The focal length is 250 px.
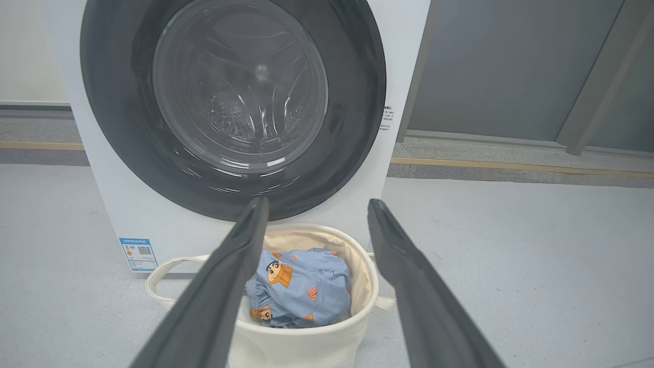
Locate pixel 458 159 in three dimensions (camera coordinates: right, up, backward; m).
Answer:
(0.767, 0.215, -1.460)

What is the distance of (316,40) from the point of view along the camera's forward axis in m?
0.417

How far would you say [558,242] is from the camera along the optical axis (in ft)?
3.446

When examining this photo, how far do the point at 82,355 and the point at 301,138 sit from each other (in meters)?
0.659

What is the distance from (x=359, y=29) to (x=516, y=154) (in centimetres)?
179.2

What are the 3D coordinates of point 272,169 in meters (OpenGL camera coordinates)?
(-0.125, 0.059, -0.559)

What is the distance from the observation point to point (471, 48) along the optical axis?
60.93 inches

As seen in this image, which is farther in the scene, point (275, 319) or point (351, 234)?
point (351, 234)

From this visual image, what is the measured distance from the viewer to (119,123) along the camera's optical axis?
42.6 cm

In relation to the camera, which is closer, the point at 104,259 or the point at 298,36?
the point at 298,36

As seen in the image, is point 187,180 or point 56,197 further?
point 56,197

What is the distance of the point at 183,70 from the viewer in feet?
1.481

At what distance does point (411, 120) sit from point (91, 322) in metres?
1.840

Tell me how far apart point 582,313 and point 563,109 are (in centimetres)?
180.7

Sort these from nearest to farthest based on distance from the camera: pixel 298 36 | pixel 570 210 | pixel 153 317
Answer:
pixel 298 36, pixel 153 317, pixel 570 210

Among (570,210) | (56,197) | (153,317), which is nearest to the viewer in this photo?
(153,317)

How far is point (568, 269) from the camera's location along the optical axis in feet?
2.969

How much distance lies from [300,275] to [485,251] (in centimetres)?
81.5

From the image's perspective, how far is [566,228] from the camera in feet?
3.771

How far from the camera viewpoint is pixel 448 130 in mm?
1829

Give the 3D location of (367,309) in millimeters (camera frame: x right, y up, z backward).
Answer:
(67, -194, -418)

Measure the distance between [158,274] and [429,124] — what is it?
5.960ft

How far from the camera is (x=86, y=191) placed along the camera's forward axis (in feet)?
3.282
